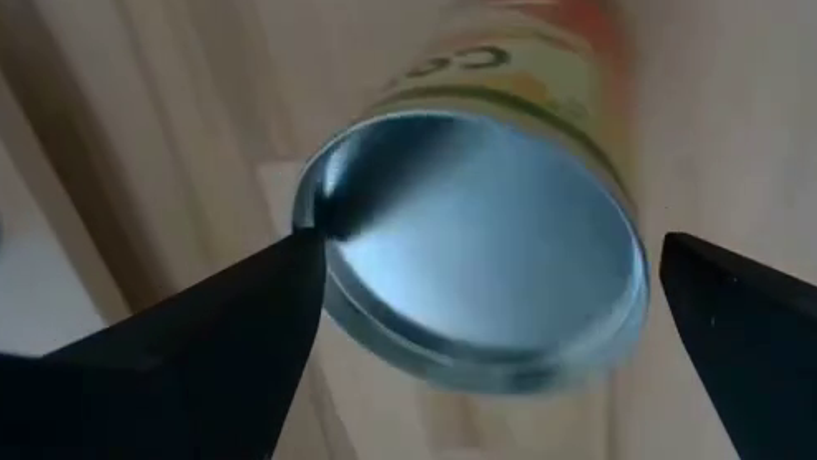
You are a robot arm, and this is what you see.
Q1. In the wrist view, how should the gripper be shifted to sit in line with the can located at 462,196?
A1. Left: 0.009 m, up: 0.016 m.

